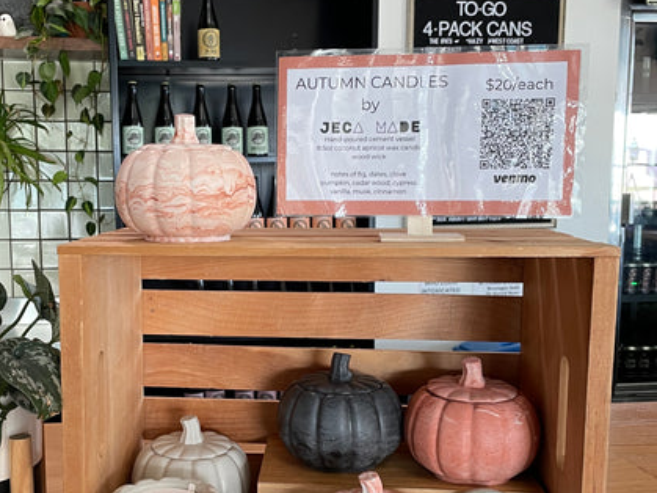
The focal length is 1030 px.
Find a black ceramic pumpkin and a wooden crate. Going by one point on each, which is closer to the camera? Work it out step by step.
Black ceramic pumpkin: at (341, 419), depth ~ 92.6 cm
Wooden crate: at (300, 327), depth ~ 105.5 cm
Depths: 92.6 < 105.5
Answer: black ceramic pumpkin
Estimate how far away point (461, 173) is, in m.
0.865
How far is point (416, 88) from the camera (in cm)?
86.3
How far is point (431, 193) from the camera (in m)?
0.873
